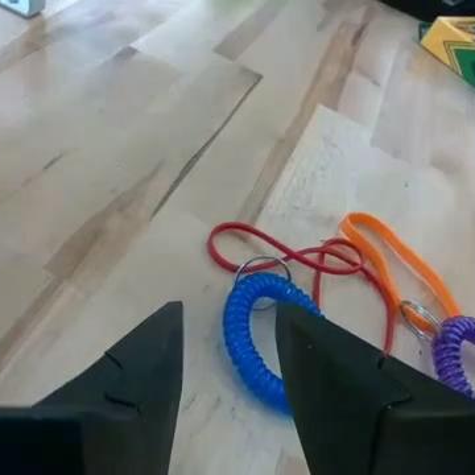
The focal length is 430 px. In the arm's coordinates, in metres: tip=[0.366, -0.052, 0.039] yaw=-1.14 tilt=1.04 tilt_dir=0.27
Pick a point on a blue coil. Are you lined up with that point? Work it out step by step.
Blue coil: pixel (261, 284)
Spot straight below the gripper: (180, 390)
Error right in the image ≈ 0.031 m
Error up in the image ≈ 0.043 m
Image right, in the arm's axes = (cos(yaw), sin(yaw)) = (cos(-1.14), sin(-1.14)) = (0.418, -0.909)
Image up, in the arm's axes = (-sin(yaw), cos(yaw)) = (0.909, 0.418)
Move = error right * image right + error up * image up = 0.031 * (0.418, -0.909) + 0.043 * (0.909, 0.418) = (0.052, -0.010) m
New position = tip + move = (0.366, -0.052) + (0.052, -0.010) = (0.418, -0.062) m
Length of the move = sqrt(0.052^2 + (-0.010)^2) = 0.053 m
Lined up (within 0.02 m)? 0.053 >= 0.02, so no
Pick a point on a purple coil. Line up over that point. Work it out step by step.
Purple coil: pixel (463, 329)
Spot straight below the gripper: (180, 390)
Error right in the image ≈ 0.125 m
Error up in the image ≈ 0.034 m
Image right, in the arm's axes = (cos(yaw), sin(yaw)) = (cos(-1.14), sin(-1.14)) = (0.418, -0.909)
Image up, in the arm's axes = (-sin(yaw), cos(yaw)) = (0.909, 0.418)
Move = error right * image right + error up * image up = 0.125 * (0.418, -0.909) + 0.034 * (0.909, 0.418) = (0.083, -0.099) m
New position = tip + move = (0.366, -0.052) + (0.083, -0.099) = (0.449, -0.151) m
Length of the move = sqrt(0.083^2 + (-0.099)^2) = 0.129 m
Lined up already (within 0.02 m)? 0.129 >= 0.02, so no
